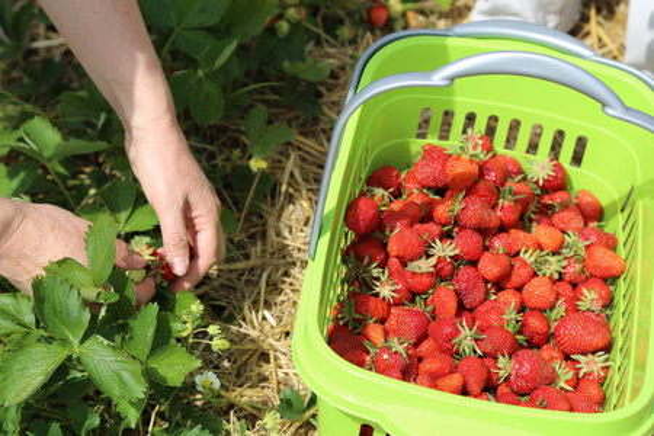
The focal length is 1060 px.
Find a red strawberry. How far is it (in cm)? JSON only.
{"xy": [580, 334], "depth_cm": 91.1}
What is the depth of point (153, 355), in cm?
84.7
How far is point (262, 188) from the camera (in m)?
1.081
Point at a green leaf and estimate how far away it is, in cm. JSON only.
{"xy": [101, 247], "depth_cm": 82.6}
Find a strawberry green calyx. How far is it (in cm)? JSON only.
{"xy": [592, 362], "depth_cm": 91.4}
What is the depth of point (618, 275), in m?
0.967
